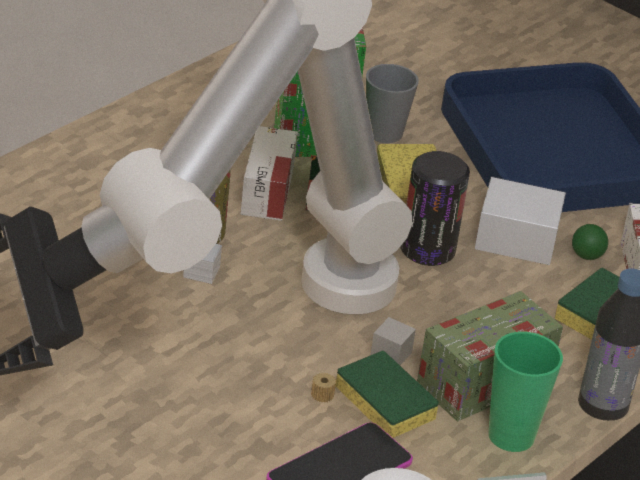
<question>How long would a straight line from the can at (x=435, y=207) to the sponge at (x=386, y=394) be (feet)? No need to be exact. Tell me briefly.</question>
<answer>Roughly 1ft.</answer>
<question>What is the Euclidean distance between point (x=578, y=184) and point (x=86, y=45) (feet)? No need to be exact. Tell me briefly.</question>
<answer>~7ft</answer>
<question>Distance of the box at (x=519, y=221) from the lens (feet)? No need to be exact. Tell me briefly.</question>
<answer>Maybe 8ft.</answer>
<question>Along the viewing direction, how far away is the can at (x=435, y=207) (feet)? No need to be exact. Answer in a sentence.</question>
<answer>It's roughly 7ft from the lens.</answer>
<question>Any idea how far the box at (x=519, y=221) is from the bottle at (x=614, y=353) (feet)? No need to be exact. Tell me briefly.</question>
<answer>Estimated: 1ft.</answer>
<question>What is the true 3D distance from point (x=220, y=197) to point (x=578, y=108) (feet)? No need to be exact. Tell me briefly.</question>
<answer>Close to 2ft.</answer>
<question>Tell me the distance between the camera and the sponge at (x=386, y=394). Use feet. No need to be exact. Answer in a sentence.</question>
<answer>It's 7ft away.</answer>
